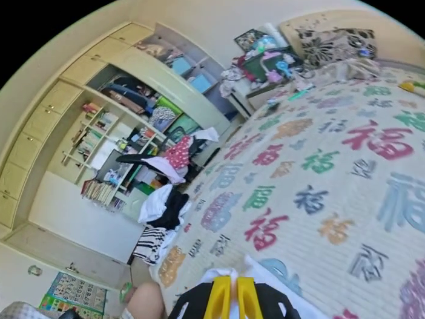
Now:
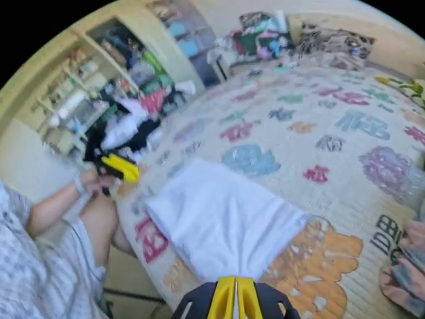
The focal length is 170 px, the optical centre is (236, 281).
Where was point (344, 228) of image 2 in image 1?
out of view
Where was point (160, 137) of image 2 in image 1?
[191, 213]
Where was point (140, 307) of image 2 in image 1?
out of view
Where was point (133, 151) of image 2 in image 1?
[167, 232]
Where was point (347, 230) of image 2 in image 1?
out of view
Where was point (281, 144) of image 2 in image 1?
[311, 267]
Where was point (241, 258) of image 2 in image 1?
out of view
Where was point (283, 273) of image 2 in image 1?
out of view
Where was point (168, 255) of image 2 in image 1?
out of view
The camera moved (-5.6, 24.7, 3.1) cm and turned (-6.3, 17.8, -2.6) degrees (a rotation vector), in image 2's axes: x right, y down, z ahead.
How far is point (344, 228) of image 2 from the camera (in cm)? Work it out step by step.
Same point in image 1: out of view, so can't triangulate
Depth ≈ 22.0 cm
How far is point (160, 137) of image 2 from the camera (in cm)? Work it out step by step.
Same point in image 1: (191, 213)
Lens distortion: too large to triangulate
Depth ≈ 57.6 cm
